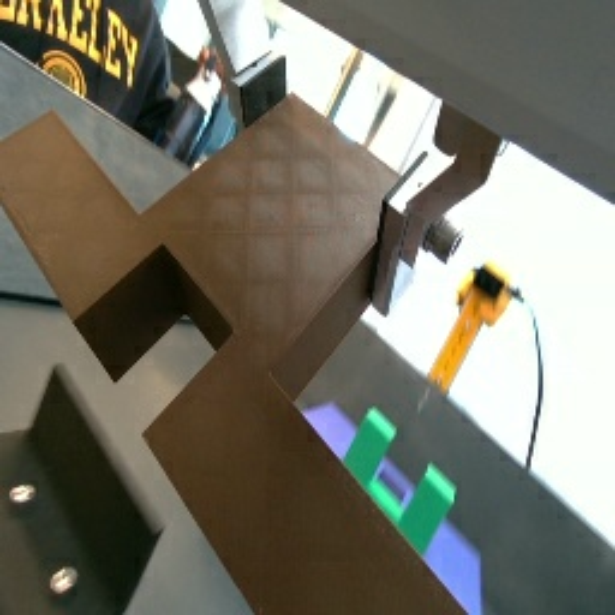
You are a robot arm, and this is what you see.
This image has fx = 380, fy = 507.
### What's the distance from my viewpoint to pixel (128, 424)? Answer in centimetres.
Pixel (128, 424) sits about 33.9 centimetres away.

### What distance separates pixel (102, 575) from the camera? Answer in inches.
Looks like 8.6 inches.

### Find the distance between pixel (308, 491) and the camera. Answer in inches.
3.2 inches.

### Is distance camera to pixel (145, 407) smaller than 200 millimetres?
No

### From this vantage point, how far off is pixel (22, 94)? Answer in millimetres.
The depth is 399 millimetres.

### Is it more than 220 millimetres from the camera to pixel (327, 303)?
No

